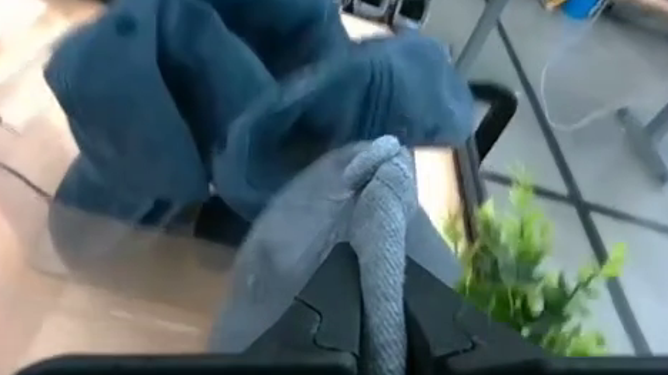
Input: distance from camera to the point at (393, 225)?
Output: 3.7 in
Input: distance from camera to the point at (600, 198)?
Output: 85.1 in
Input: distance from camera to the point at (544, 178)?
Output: 84.2 in
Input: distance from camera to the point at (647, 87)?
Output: 129.7 in
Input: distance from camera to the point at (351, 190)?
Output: 4.4 in
